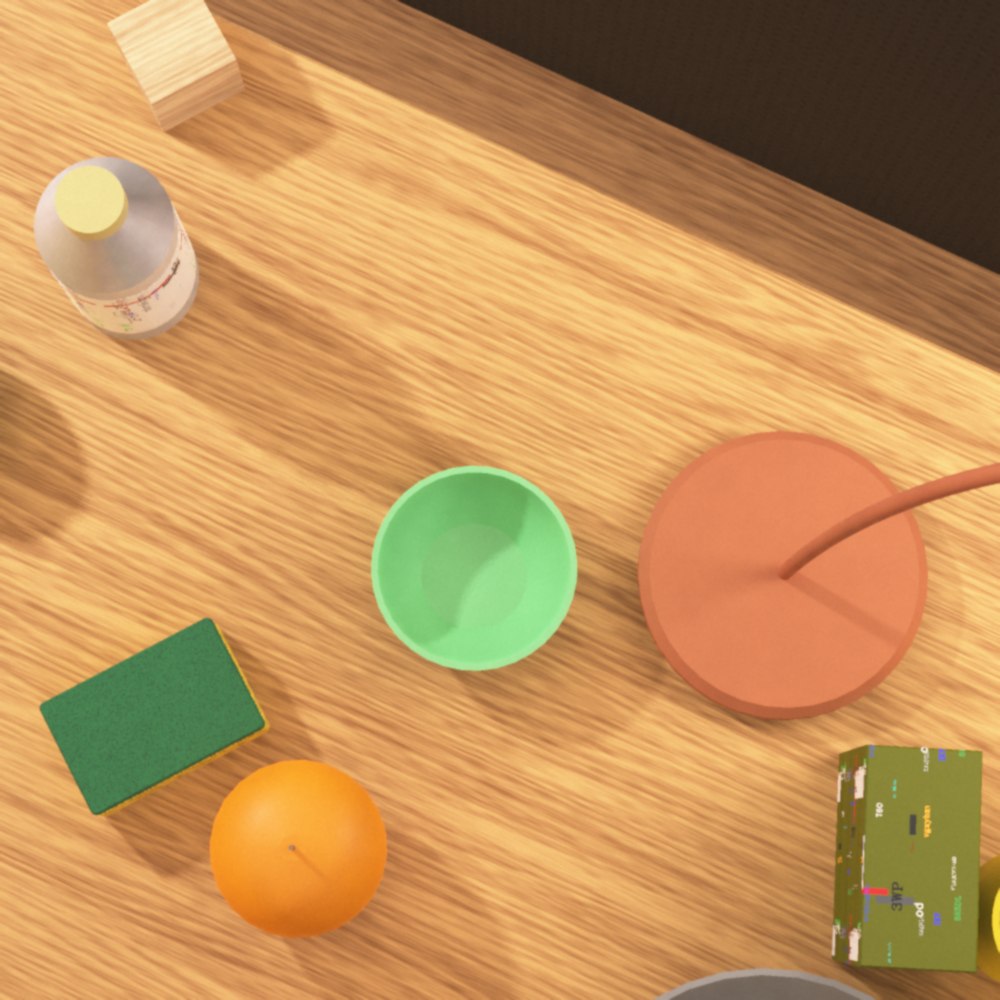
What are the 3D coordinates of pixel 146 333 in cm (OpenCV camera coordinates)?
(-17.1, -8.0, 119.2)

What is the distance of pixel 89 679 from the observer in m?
1.146

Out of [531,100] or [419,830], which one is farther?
[531,100]

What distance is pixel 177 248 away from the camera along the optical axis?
1126 millimetres

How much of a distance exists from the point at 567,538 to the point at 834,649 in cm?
13.7

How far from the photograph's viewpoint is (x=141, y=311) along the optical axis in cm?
115.0

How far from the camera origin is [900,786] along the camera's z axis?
3.564ft

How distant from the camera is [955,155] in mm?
1884

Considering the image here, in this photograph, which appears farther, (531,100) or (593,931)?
(531,100)

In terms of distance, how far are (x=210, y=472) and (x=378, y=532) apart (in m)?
0.097

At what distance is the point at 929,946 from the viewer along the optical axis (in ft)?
3.531

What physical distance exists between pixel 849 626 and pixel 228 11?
115.3 cm

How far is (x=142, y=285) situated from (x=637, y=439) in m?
0.252

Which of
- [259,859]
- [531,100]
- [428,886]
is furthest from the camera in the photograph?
[531,100]

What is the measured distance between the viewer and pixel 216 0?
2.136 meters

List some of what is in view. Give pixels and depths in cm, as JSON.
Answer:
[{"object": "block", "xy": [177, 58], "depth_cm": 117.6}, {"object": "box", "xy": [908, 858], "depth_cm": 108.2}]

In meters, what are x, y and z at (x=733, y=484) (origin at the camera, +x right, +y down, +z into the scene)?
(0.111, -0.007, 1.175)

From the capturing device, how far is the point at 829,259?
210.6cm
